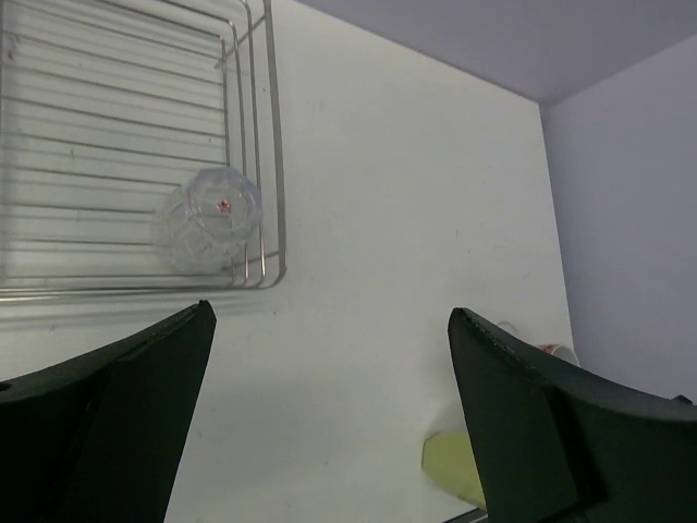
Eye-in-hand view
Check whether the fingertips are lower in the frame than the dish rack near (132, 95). Yes
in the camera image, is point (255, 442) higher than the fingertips No
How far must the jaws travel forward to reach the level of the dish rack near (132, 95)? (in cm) 32.2 cm
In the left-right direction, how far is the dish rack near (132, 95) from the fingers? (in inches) Left by 8.5 in
